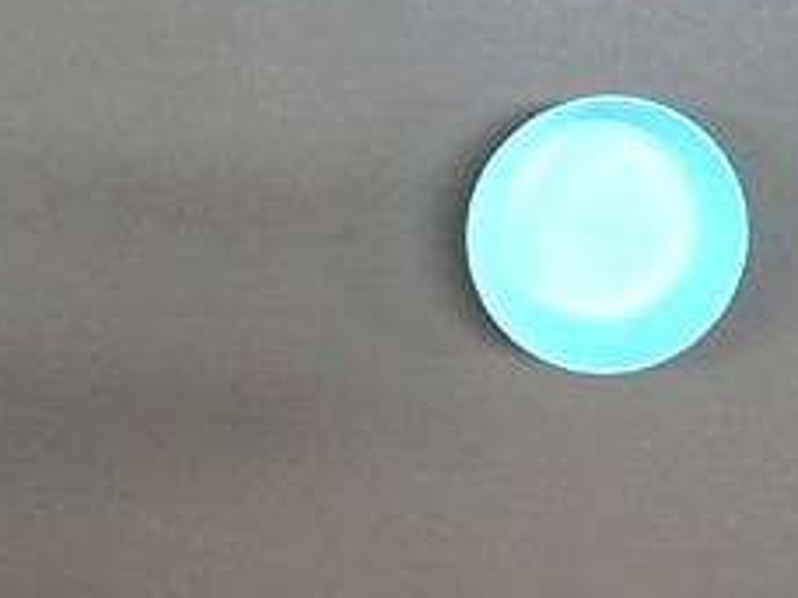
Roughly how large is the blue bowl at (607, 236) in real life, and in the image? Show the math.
Physical size ≈ 12.3 cm
Opposite edges: (467, 234), (747, 234)
Size in pixels = 747 - 467 = 280 px
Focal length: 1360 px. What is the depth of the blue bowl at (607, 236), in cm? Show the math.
Depth = focal length × physical size / size in pixels = 1360 × 12.3 / 280 = 59.7 cm
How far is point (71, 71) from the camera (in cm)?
60.4
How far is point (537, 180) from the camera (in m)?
0.60
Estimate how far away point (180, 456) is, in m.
0.64
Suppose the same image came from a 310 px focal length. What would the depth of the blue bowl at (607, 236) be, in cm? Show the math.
Depth = focal length × physical size / size in pixels = 310 × 12.3 / 280 = 13.6 cm
